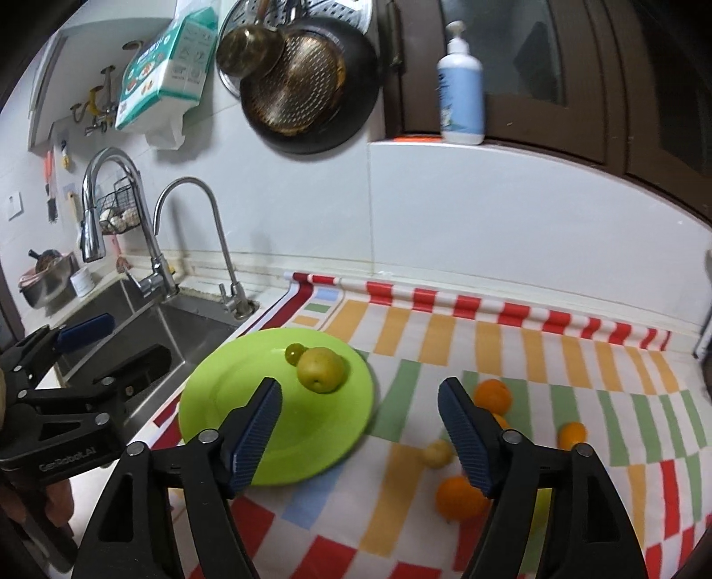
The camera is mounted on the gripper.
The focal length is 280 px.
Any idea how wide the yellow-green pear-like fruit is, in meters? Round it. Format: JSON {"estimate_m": 0.05}
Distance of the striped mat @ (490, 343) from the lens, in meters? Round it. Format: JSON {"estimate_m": 0.34}
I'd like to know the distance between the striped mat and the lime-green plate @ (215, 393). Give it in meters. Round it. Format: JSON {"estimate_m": 0.36}
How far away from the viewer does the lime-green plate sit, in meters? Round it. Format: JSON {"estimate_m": 0.28}
